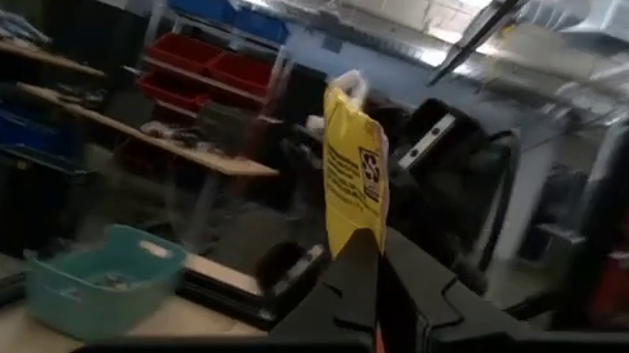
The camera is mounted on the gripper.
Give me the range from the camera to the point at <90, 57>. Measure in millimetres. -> roughly 3497 mm
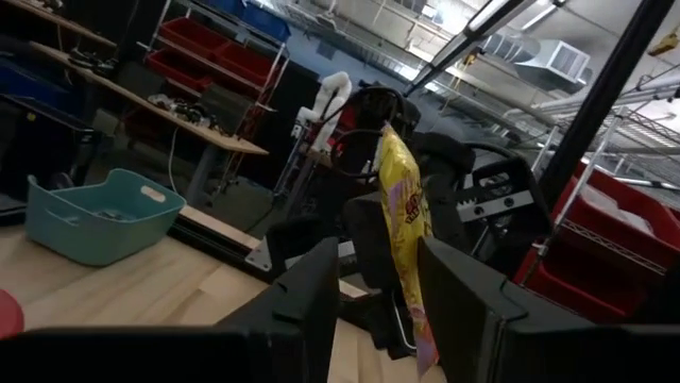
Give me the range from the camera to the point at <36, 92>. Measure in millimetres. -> roughly 2400 mm
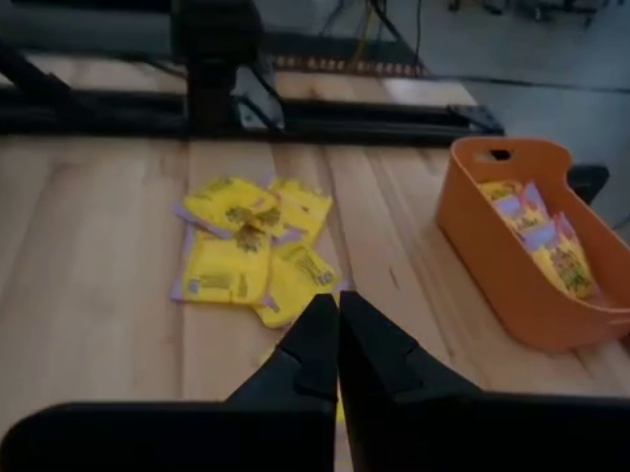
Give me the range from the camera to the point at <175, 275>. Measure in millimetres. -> roughly 348 mm
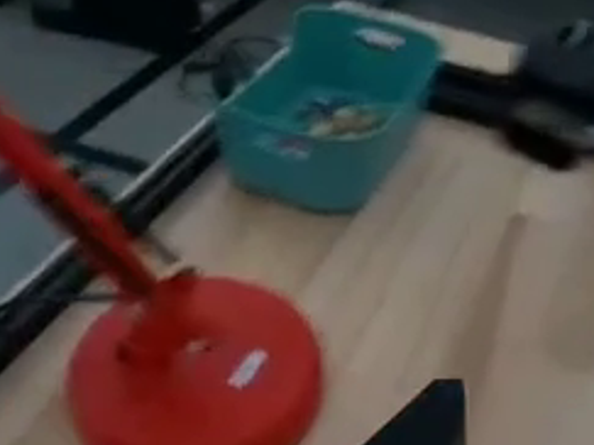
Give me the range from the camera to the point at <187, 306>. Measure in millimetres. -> roughly 440 mm
